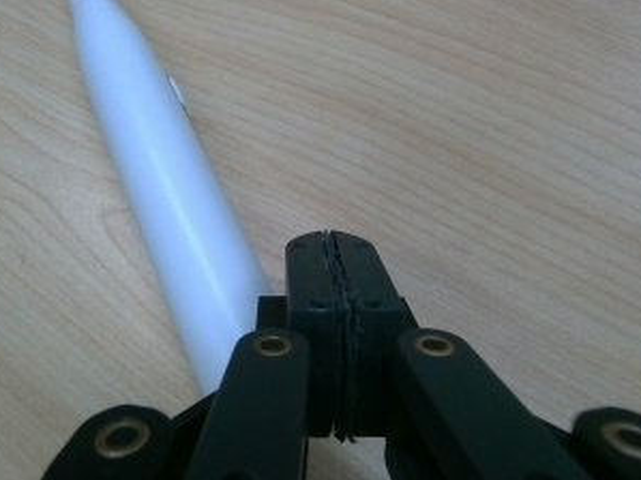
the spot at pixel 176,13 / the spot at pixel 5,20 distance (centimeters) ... 6.5
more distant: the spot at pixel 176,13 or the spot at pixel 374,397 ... spot at pixel 176,13
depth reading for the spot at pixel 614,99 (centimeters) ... 16.5
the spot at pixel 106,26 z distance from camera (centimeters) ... 15.2
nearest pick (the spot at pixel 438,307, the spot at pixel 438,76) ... spot at pixel 438,307
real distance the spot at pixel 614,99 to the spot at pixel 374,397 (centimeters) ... 14.6
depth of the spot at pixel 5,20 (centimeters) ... 16.6
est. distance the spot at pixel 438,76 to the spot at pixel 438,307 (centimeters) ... 8.4
